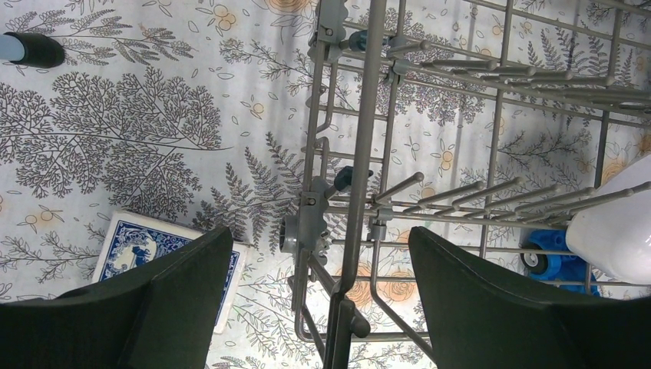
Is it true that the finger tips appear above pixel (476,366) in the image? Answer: yes
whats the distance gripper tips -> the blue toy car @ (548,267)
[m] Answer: 0.243
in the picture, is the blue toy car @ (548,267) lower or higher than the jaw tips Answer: lower
